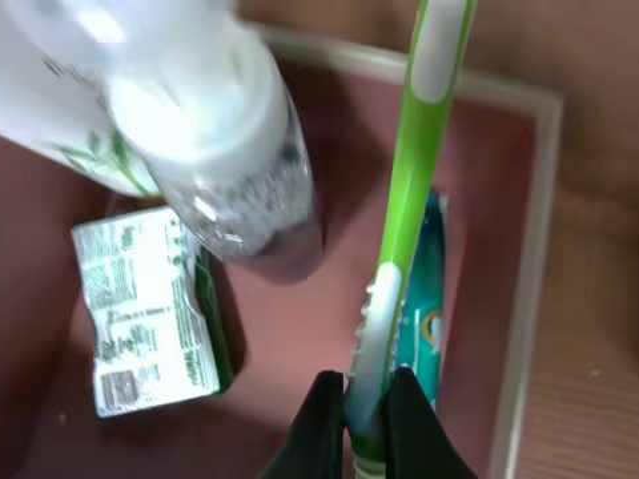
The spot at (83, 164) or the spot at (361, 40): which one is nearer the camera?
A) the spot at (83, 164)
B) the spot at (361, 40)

A

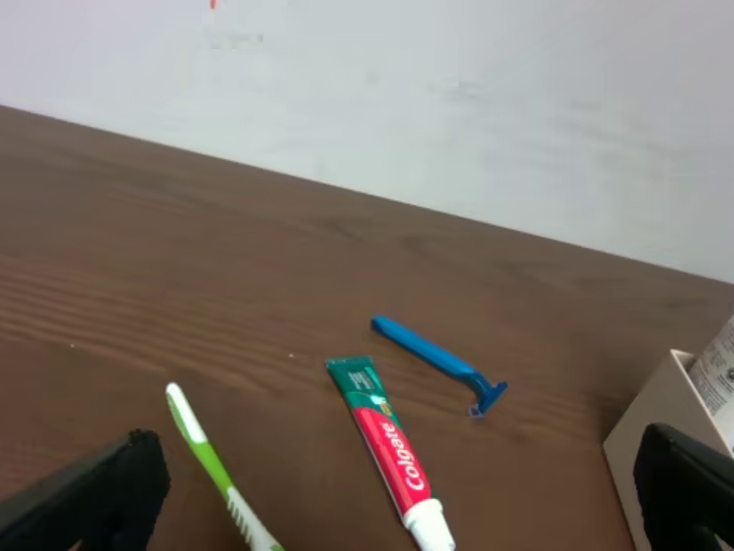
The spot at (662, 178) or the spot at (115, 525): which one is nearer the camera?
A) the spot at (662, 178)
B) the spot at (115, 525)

B

